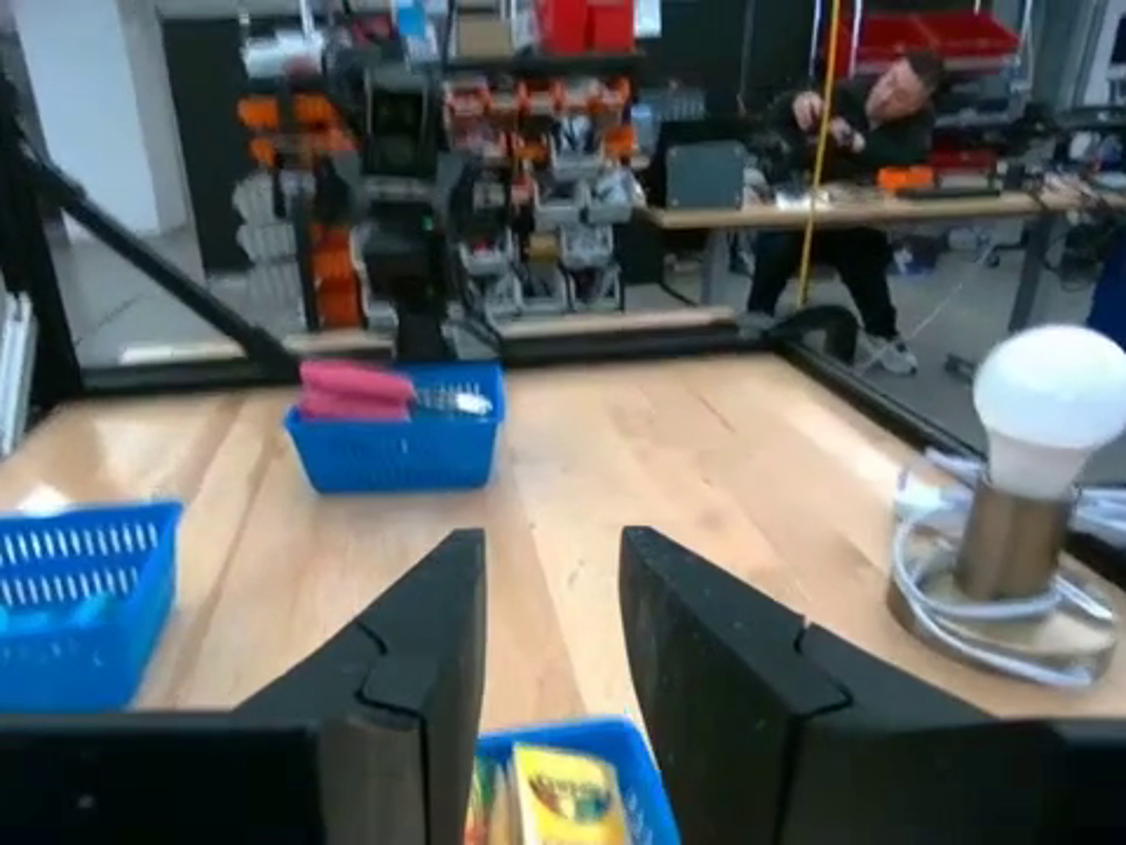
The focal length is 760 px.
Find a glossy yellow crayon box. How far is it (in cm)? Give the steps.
Pixel: (571, 808)
Endpoints: (514, 794), (618, 794)
Size in the image = 618 - 514 = 104 px
Physical size ≈ 3.3 cm
Depth = focal length · physical size / size in the image = 760 · 3.3 / 104 = 24.1 cm
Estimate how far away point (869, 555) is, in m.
0.44
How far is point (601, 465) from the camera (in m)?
0.57
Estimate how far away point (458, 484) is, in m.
0.54
